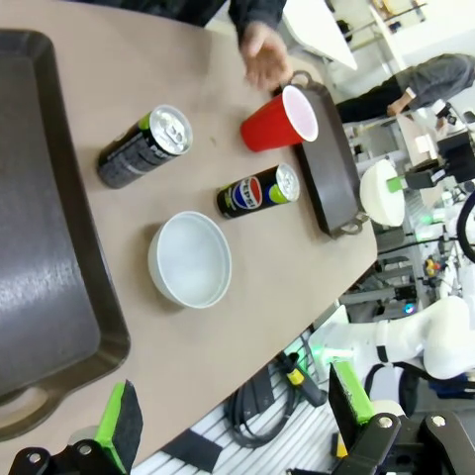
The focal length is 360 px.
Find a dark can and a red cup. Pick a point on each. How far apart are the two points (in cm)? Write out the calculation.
Dark can: pixel (161, 136), depth ≈ 32.7 cm
Red cup: pixel (285, 123), depth ≈ 53.2 cm
Difference across the image ≈ 18.7 cm
Depth difference = 53.2 − 32.7 = 20.5 cm
Straight-line distance = √(difference across the image² + depth difference²) = √(18.7² + 20.5²) = 27.7 cm
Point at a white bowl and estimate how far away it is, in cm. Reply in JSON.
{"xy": [190, 254], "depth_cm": 47.1}
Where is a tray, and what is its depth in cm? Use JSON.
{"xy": [12, 322], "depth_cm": 30.7}
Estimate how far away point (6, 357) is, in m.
0.294
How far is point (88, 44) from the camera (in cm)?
42.9
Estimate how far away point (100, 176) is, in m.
0.408
